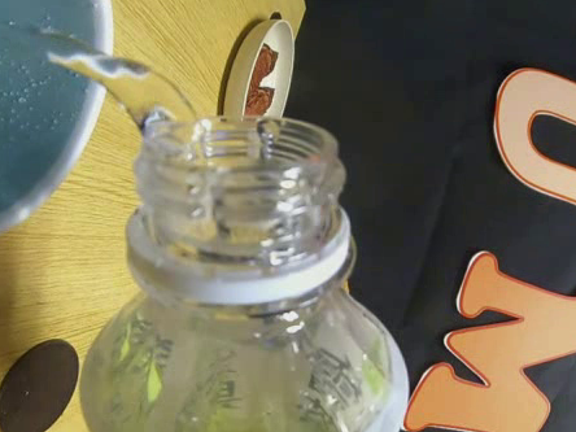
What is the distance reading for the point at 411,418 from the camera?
57.4 cm

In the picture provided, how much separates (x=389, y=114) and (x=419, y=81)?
9.7 cm

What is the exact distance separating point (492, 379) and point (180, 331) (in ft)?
2.142

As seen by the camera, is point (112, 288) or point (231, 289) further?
point (112, 288)

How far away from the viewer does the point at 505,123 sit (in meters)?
0.644

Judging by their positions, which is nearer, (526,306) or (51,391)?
(51,391)

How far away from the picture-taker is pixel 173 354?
7.4 centimetres

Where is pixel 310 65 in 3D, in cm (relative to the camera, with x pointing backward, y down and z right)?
(-70.6, -30.3, 4.4)

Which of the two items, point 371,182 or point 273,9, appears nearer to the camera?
point 273,9

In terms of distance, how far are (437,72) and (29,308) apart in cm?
71.8

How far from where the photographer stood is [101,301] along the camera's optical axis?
29.6 cm

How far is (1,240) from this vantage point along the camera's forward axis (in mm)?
176

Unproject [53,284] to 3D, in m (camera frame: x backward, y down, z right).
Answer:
(-0.231, 0.048, -0.143)

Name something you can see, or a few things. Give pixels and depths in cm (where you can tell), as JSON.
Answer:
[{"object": "black booth cloth", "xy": [444, 74], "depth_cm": 67.6}, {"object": "round coaster", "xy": [257, 68]}, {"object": "clear plastic bottle", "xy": [243, 345]}, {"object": "dark round disc", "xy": [36, 387], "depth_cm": 22.8}]

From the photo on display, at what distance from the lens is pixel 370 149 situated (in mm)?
663

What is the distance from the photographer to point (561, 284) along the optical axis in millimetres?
578

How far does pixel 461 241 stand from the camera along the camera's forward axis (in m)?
0.615

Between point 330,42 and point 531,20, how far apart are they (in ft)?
1.427
